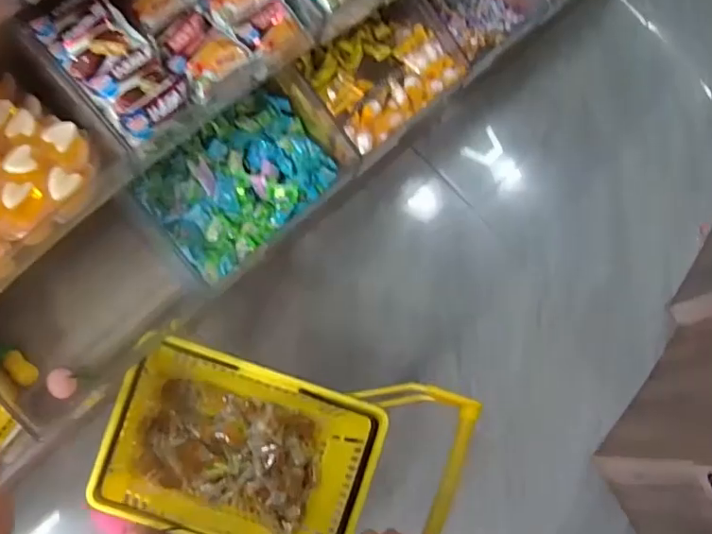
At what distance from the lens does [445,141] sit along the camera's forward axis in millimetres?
1710

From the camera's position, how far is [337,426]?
102.3 centimetres

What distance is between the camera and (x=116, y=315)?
79.0cm

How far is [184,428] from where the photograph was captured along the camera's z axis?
3.163 feet

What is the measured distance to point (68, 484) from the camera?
48.82 inches

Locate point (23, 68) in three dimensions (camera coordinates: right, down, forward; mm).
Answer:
(-377, -258, 591)

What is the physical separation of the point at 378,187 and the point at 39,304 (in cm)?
95.6

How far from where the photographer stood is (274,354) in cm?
150.8

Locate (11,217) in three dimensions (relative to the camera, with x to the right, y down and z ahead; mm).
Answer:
(-354, -63, 532)

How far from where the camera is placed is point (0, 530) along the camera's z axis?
0.448m

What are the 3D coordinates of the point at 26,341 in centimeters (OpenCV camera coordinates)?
(-49.3, 10.4, 77.0)

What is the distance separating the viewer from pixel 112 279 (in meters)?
0.816

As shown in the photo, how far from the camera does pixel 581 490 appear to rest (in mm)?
1410
